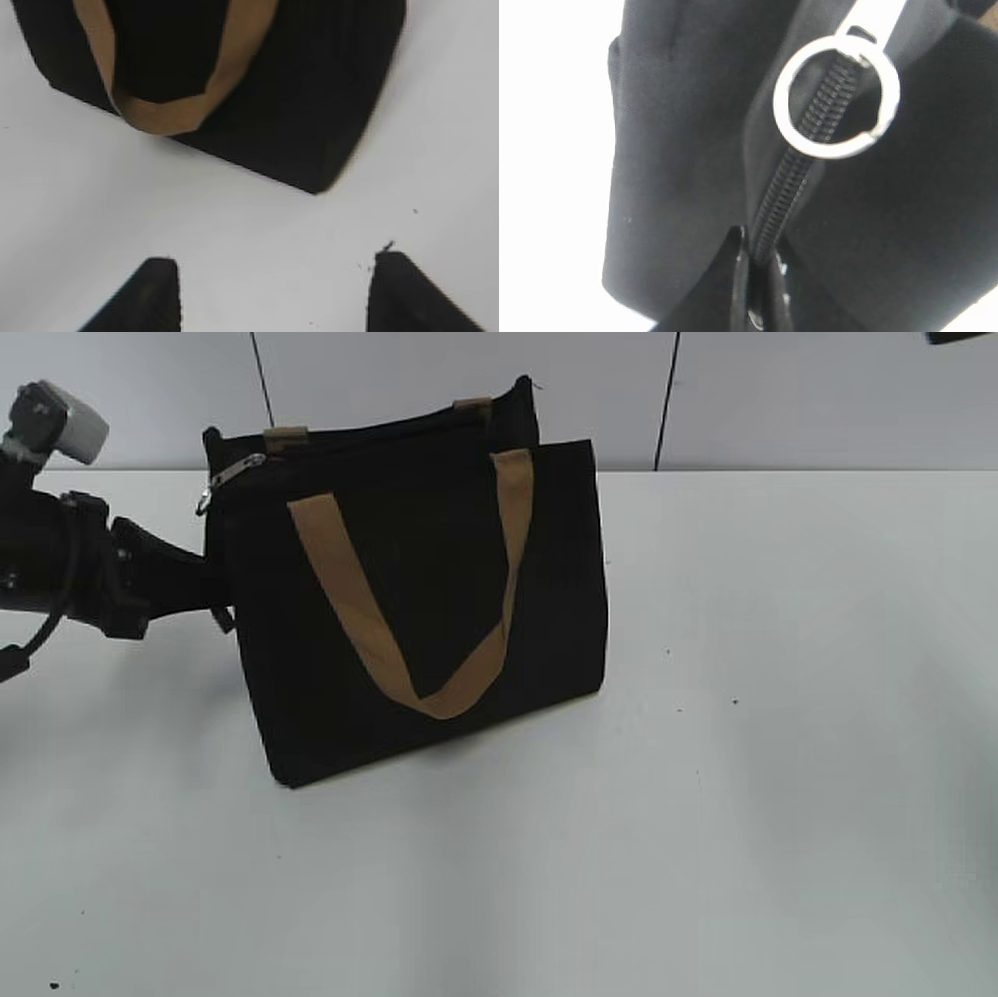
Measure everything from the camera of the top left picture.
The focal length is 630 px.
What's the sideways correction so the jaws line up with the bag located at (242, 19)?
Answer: Approximately 14 millimeters left.
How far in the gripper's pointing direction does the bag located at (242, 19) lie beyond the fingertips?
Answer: 278 millimeters.
